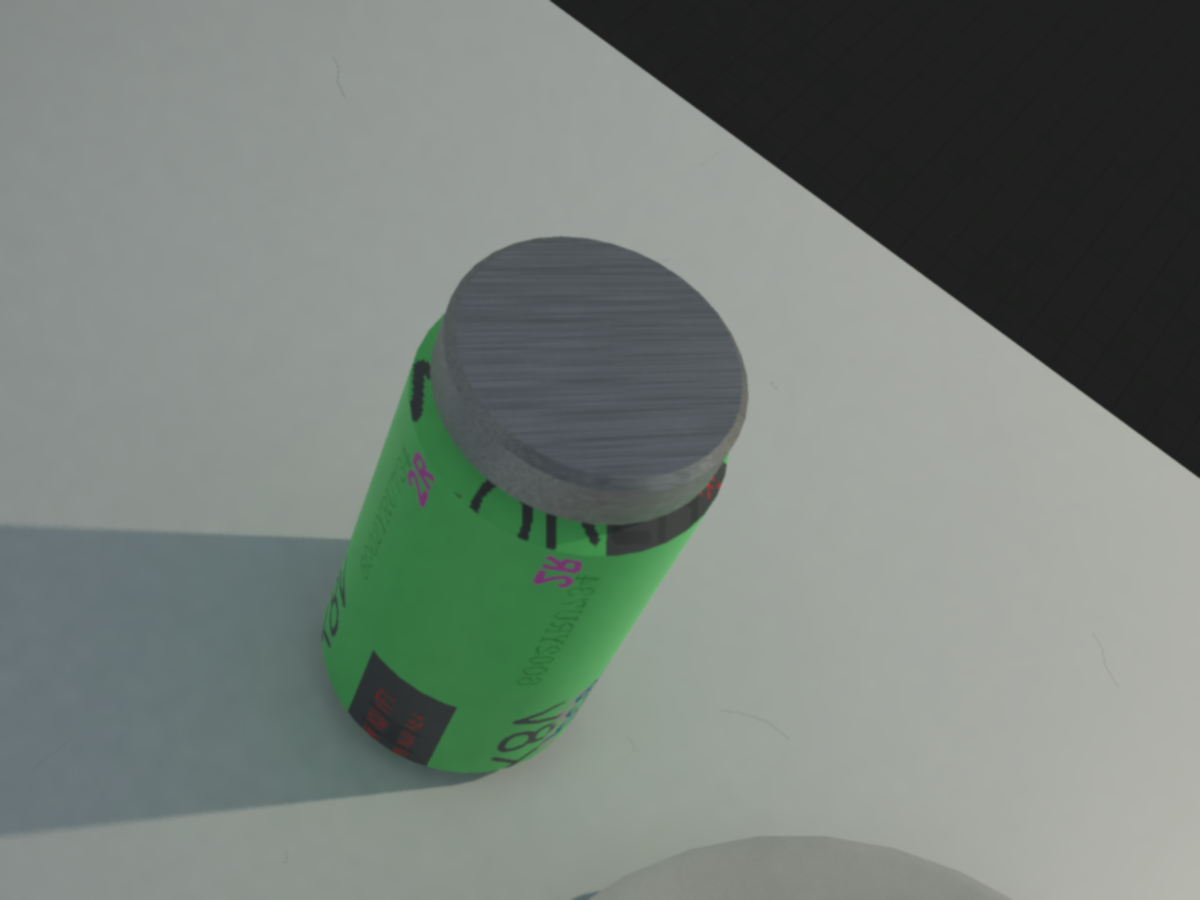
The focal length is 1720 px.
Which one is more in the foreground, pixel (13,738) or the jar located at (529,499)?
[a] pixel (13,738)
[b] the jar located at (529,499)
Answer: b
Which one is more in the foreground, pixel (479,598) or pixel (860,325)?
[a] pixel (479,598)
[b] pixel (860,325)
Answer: a
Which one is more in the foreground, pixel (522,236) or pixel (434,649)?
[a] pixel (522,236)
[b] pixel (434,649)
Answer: b
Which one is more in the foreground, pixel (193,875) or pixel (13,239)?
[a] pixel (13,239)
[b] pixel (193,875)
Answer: b
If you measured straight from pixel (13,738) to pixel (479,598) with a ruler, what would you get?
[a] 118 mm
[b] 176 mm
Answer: a
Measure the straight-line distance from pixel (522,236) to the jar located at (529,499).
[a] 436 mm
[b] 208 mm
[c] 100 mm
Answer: b
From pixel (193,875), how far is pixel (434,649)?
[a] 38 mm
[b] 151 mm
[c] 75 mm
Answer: c
